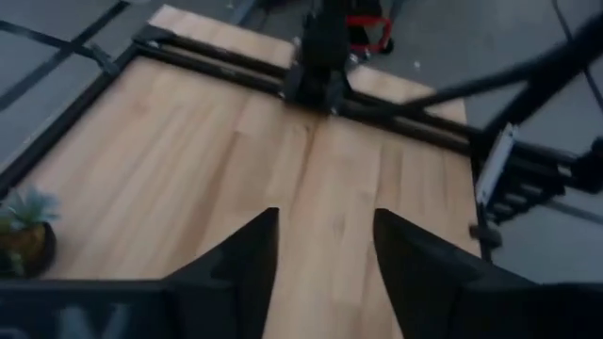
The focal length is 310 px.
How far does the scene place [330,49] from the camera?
0.519m

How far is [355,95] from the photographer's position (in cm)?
64.9

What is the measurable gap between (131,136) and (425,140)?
56.3 cm

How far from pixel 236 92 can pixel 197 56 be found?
12.1cm

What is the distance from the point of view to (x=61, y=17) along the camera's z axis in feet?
6.095

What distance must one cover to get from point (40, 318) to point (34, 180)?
1.802ft

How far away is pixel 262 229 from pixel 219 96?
0.566 meters

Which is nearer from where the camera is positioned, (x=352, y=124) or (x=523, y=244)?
(x=352, y=124)

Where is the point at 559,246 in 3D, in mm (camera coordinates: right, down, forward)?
(1329, 383, 1568)

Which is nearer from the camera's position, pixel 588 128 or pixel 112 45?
pixel 112 45

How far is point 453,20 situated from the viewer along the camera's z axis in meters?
2.634

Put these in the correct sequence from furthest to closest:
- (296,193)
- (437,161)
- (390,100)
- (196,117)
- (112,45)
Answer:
1. (112,45)
2. (390,100)
3. (437,161)
4. (196,117)
5. (296,193)

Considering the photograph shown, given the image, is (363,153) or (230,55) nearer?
(363,153)

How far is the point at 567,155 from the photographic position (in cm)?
67.3

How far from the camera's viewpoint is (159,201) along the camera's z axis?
0.464 m

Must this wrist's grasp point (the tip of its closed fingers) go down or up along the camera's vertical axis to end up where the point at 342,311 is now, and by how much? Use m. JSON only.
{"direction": "down", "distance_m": 0.176}

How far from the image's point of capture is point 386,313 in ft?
1.433

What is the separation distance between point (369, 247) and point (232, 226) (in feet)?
0.718

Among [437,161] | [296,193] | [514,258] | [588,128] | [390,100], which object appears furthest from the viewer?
[588,128]

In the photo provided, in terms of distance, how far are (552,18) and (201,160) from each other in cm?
396.6

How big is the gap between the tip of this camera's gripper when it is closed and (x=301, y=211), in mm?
393

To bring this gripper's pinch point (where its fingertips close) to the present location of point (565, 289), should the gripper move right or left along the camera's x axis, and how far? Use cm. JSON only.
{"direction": "right", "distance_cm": 2.4}

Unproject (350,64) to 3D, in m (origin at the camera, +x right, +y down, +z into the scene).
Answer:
(0.109, -0.253, 0.712)

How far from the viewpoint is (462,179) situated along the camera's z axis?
1.973ft

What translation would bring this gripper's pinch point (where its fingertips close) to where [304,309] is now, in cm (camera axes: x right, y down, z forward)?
(-0.8, 17.0, 31.0)

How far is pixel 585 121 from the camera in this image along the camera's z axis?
7.128 feet

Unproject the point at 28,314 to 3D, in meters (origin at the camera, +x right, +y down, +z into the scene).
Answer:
(-0.032, 0.016, 0.035)
